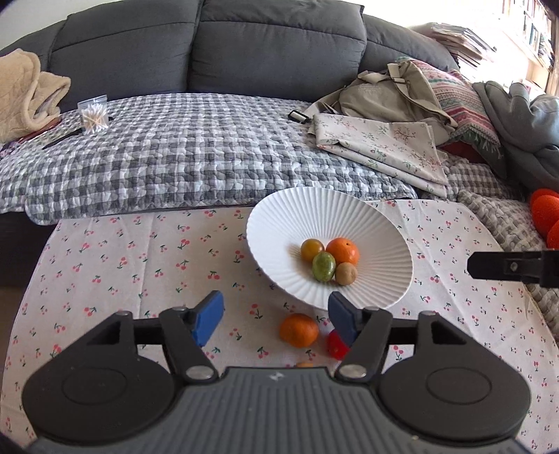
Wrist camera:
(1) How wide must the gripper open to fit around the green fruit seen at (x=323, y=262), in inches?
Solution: 1.1 inches
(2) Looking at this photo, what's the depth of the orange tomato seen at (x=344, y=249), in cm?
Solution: 30.6 centimetres
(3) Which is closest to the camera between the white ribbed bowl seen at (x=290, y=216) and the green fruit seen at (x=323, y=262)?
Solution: the green fruit
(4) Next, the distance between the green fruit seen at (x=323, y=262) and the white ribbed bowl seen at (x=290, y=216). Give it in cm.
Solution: 9.5 centimetres
